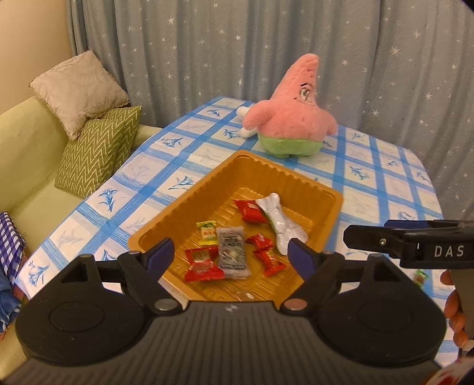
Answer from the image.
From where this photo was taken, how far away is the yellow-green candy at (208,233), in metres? 0.336
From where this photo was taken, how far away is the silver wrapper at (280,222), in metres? 0.344
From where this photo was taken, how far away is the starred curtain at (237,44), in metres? 0.680
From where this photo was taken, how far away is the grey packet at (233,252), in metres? 0.303
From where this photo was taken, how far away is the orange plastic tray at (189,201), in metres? 0.328
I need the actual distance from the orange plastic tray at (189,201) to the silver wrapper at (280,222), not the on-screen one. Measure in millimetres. 146
